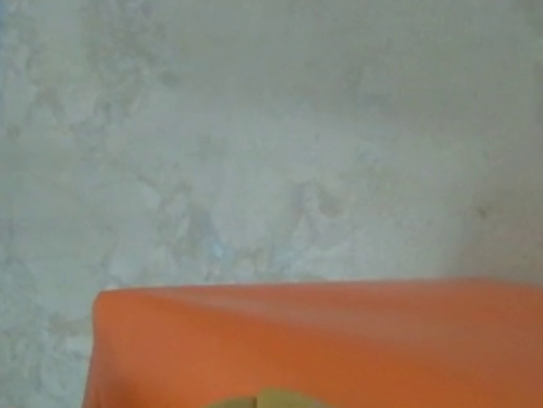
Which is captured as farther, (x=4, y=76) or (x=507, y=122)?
(x=4, y=76)

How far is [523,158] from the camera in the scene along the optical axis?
0.225 m

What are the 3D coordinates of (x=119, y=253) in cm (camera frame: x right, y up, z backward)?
(-9.8, -3.2, -42.1)

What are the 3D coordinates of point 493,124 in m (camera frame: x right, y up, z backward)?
(0.078, 0.028, -0.233)

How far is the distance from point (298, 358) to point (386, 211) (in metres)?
0.167

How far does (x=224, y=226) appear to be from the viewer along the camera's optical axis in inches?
13.52

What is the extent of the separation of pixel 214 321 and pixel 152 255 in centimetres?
27.5

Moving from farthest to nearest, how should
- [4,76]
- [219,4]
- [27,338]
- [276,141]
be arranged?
[4,76]
[27,338]
[219,4]
[276,141]

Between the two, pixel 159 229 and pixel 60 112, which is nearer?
pixel 159 229

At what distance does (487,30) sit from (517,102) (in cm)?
2.9

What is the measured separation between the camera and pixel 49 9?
19.64 inches

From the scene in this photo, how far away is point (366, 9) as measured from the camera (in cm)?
27.4

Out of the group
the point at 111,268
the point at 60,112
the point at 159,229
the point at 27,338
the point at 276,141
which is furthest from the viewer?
the point at 27,338

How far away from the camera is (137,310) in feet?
0.441

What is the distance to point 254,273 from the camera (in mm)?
326

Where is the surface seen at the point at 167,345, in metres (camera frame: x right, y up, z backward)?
(-0.020, -0.027, -0.125)

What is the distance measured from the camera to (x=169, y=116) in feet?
1.244

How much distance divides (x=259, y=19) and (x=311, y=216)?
0.103 metres

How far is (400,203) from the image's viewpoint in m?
0.263

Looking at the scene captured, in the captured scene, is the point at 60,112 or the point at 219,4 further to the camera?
the point at 60,112

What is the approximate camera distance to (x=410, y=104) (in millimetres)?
259

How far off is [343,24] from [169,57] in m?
0.132

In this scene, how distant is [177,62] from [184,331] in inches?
10.69
